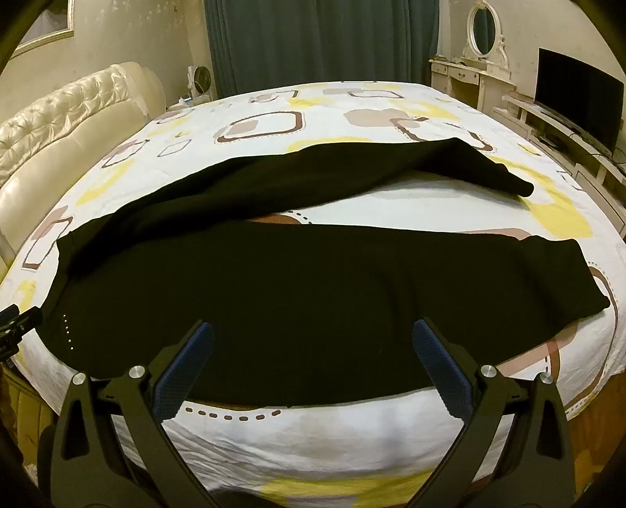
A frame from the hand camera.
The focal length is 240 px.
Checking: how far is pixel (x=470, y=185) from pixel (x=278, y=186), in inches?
11.9
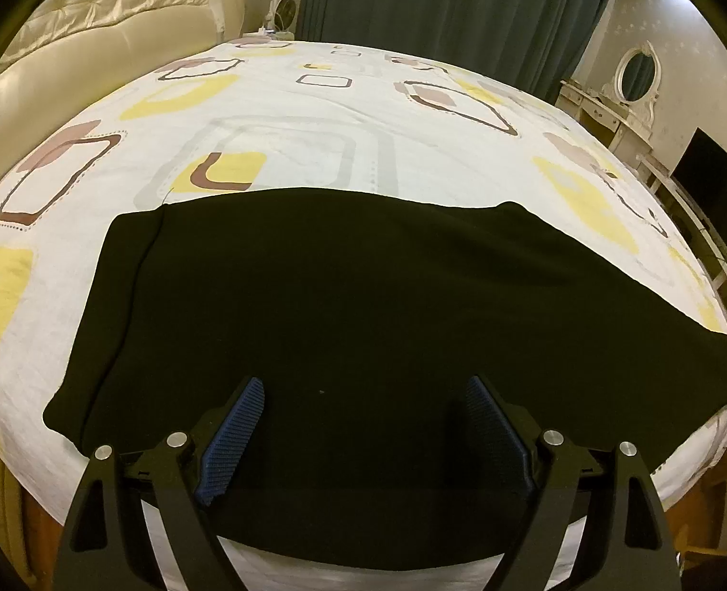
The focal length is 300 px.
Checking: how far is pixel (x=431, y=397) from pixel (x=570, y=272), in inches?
6.9
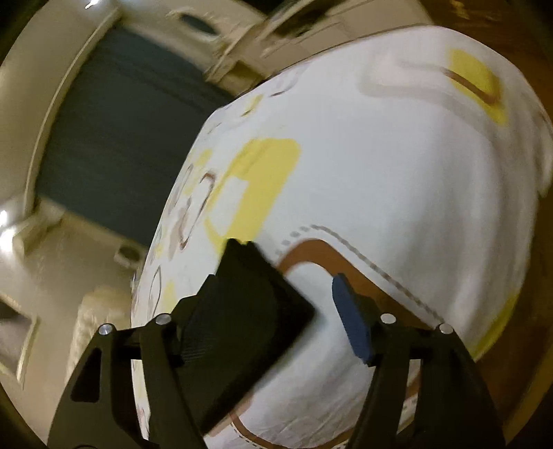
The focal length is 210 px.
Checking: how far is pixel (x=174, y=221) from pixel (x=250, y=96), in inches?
22.6
